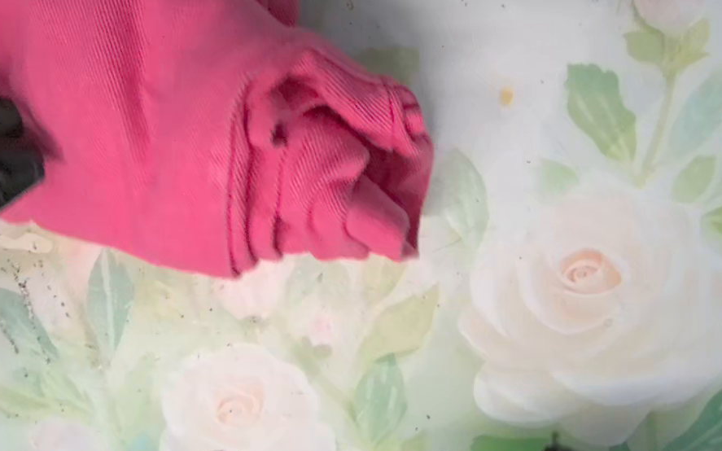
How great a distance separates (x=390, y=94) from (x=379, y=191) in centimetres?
3.7

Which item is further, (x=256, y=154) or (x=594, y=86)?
(x=594, y=86)

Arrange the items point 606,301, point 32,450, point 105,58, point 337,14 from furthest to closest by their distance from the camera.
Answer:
point 32,450 > point 606,301 > point 337,14 > point 105,58

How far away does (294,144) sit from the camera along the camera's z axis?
206 millimetres

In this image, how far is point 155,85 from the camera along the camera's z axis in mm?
208

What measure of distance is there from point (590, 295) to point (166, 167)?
21.6 centimetres

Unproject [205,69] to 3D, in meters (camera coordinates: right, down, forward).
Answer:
(-0.057, -0.054, 0.199)

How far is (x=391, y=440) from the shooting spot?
317mm

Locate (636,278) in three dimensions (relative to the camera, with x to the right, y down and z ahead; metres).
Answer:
(0.143, 0.024, 0.286)

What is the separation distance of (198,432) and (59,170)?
0.540 feet

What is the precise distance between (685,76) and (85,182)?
278 millimetres

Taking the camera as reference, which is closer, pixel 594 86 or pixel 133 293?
pixel 594 86

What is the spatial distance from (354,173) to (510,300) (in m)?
0.126

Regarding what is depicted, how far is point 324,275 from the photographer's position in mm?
296

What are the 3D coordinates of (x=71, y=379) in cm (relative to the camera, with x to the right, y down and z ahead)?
(-16.1, 7.8, 32.1)

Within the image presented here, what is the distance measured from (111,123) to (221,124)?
0.160 feet

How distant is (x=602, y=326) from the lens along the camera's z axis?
29.3 centimetres

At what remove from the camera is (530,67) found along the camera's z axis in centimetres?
26.2

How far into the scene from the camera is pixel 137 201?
22.3 cm

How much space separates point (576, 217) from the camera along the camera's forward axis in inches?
11.01

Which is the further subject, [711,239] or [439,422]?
[439,422]

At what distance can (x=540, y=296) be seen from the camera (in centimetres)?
29.1

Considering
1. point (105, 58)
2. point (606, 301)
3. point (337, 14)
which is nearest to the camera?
point (105, 58)
